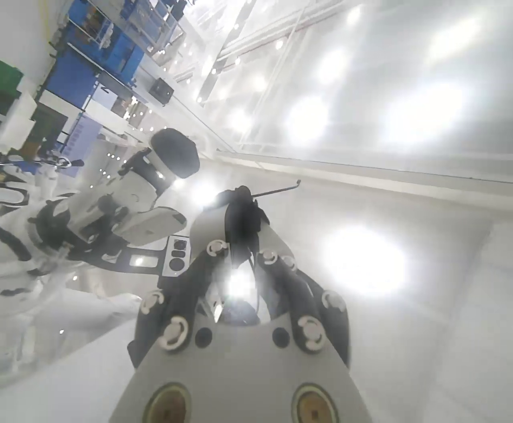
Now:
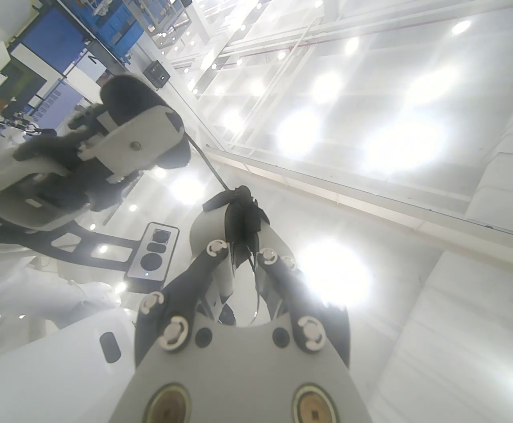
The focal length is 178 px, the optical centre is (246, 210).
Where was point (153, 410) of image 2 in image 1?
on the gripper
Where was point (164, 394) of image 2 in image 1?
on the gripper
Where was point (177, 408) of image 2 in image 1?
on the gripper
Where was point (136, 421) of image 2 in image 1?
on the gripper
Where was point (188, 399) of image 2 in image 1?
on the gripper
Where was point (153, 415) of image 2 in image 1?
on the gripper
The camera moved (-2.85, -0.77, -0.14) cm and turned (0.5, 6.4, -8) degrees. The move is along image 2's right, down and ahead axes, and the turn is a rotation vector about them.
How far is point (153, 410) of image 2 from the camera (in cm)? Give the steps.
Same point in image 1: it moves with the camera, so can't triangulate
Depth by eye ≈ 4.6 cm
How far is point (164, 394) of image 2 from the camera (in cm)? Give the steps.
Same point in image 1: it moves with the camera, so can't triangulate
Depth by eye ≈ 4.8 cm
